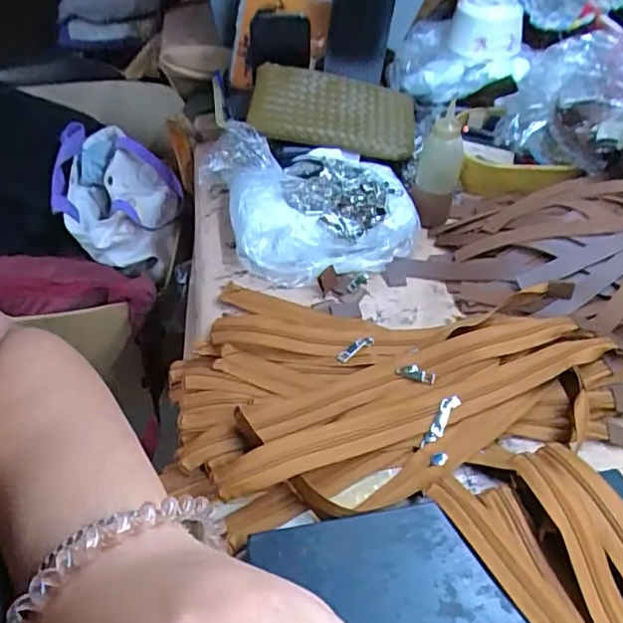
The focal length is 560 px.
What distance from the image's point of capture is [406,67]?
769 millimetres

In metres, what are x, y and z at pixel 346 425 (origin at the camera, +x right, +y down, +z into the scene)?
(0.029, 0.092, 0.456)

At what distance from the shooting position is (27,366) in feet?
0.92

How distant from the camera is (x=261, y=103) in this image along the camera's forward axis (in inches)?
26.52

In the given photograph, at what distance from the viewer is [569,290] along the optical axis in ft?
1.84

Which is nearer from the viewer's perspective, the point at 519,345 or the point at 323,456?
the point at 323,456

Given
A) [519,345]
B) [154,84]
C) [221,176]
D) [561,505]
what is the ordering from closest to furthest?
[561,505], [519,345], [221,176], [154,84]

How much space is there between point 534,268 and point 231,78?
510 millimetres

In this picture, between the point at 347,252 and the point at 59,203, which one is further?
the point at 59,203

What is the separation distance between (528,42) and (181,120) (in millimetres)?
500

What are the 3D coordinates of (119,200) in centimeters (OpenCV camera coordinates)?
(-27.4, -15.9, 80.5)

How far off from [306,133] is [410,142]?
131 mm

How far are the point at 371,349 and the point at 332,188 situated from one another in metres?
0.20

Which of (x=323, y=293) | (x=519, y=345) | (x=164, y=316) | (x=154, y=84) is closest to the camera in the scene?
(x=519, y=345)

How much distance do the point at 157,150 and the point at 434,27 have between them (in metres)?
0.45

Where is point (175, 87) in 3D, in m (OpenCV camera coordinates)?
(-0.211, -0.348, 0.873)

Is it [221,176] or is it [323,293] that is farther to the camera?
[221,176]

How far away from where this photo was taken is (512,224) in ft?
2.01

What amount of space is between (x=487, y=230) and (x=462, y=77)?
0.24 metres

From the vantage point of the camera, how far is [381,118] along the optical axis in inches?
27.58

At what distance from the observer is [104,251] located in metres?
0.79

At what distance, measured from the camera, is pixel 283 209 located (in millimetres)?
610

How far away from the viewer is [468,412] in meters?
0.48
